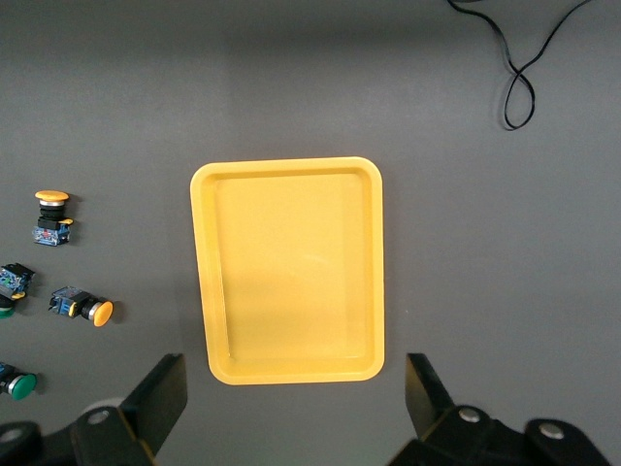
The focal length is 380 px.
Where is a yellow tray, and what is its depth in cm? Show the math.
Pixel: (287, 230)
Opposite edges: (284, 160), (293, 382)
Apparent span = √((293 − 284)² + (382 − 160)²) = 222 px
True span ≈ 33.2 cm
Distance = focal length × true span ÷ apparent span = 380 × 33.2 ÷ 222 = 56.8 cm
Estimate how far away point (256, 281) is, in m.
0.572
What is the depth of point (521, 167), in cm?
53.4
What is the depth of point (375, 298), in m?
0.549
